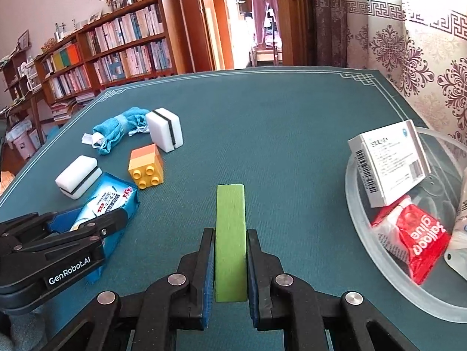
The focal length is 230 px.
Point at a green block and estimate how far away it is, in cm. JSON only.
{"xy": [230, 283], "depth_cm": 9.6}
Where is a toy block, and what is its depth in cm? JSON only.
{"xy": [145, 166], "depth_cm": 23.8}
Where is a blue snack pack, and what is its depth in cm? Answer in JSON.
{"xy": [112, 193], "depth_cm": 20.6}
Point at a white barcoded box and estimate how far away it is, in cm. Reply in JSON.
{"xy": [388, 155], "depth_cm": 16.7}
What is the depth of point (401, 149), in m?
0.17
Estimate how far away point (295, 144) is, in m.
0.27
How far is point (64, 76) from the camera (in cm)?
158.8
